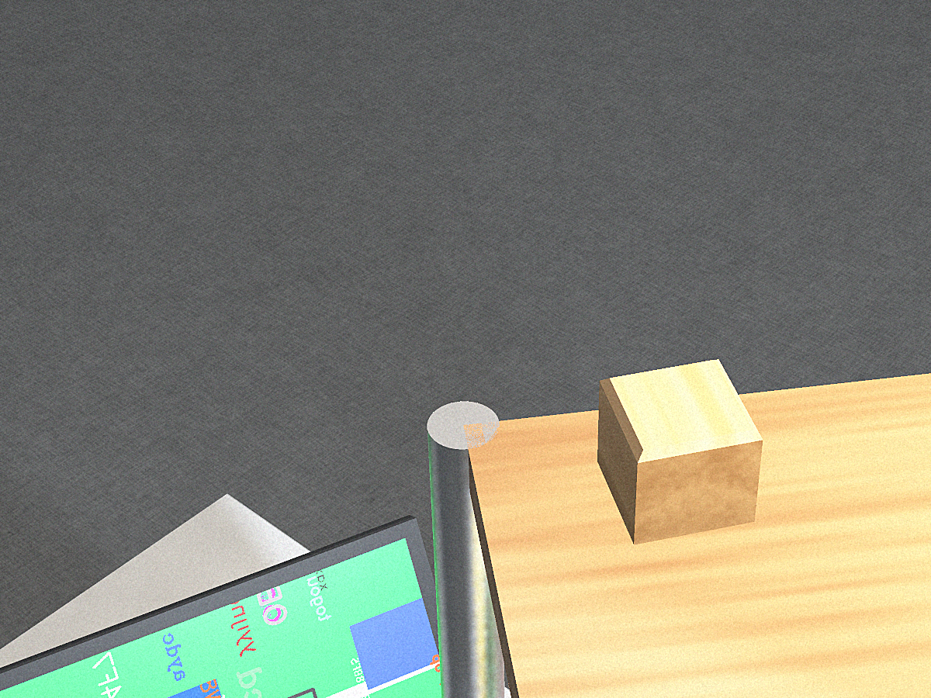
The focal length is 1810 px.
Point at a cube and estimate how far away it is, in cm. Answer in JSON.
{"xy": [678, 450], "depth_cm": 31.9}
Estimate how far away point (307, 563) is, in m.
0.93
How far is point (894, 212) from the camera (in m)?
2.62
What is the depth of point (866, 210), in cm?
262.3
